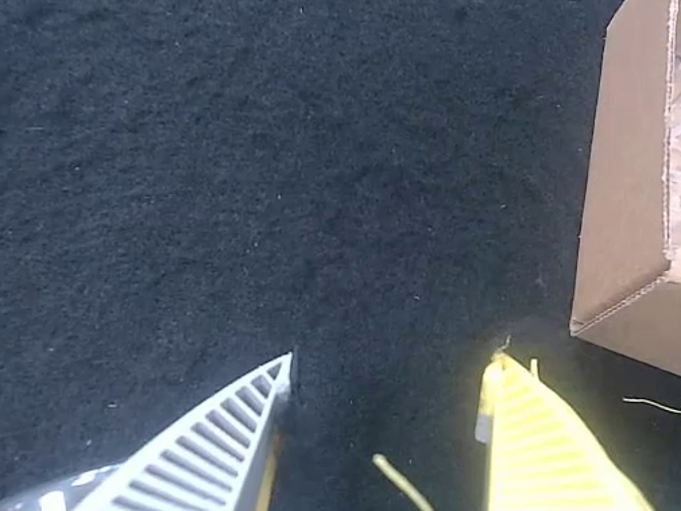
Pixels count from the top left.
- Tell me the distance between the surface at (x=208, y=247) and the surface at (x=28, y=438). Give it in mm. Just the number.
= 66
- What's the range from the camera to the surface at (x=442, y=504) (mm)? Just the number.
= 163
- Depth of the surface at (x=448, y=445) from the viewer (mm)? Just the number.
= 170
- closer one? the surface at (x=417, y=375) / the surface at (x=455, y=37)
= surface at (x=417, y=375)
